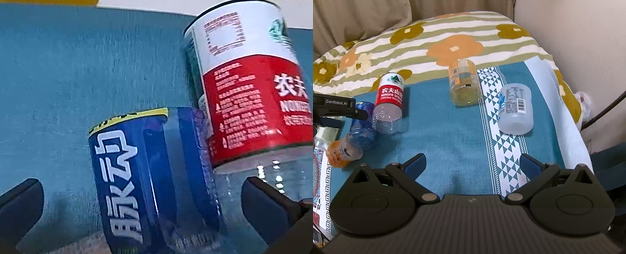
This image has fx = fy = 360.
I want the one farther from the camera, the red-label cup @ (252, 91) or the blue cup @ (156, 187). the red-label cup
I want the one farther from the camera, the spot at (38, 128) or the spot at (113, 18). the spot at (113, 18)
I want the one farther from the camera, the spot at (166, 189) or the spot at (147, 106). the spot at (147, 106)
